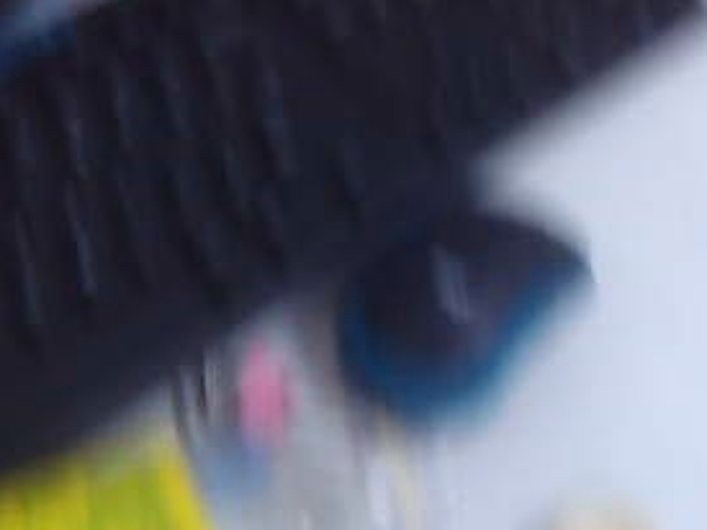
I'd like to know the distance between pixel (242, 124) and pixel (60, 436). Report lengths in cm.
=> Somewhere around 12.0 centimetres.
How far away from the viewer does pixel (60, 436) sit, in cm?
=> About 32.3 centimetres.
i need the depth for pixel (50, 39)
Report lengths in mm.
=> About 392 millimetres.
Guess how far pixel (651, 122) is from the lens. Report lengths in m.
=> 0.435 metres from the camera.
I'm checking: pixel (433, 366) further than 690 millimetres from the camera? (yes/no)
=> no
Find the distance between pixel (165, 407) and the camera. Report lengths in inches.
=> Close to 13.5 inches.
